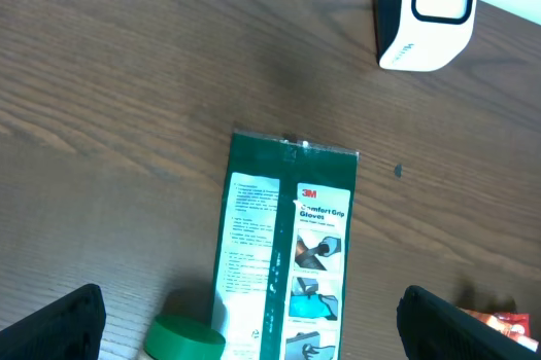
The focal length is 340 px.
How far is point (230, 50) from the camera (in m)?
0.37
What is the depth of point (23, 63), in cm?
32.6
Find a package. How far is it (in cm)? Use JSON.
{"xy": [291, 179], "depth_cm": 35.2}
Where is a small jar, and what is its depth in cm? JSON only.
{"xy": [182, 346], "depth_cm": 25.4}
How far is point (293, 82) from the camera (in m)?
0.38
